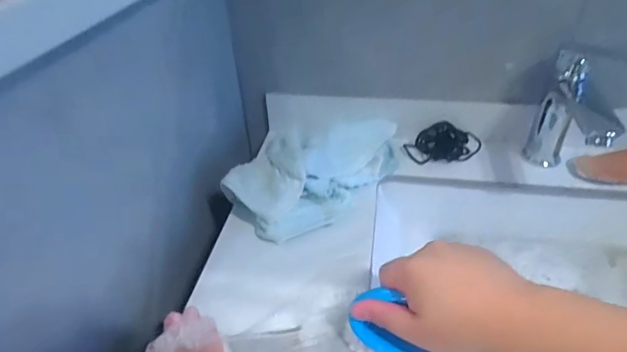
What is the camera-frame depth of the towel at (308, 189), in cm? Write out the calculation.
Edge pixels: (257, 236), (394, 122)
Real size across the view ≈ 23.1 cm
Size in the image = sqrt((394 - 257)^2 + (236 - 122)^2) = 178 px
Focal length ≈ 420 px
Depth = focal length * real size / size in the image = 420 * 23.1 / 178 = 54.5 cm
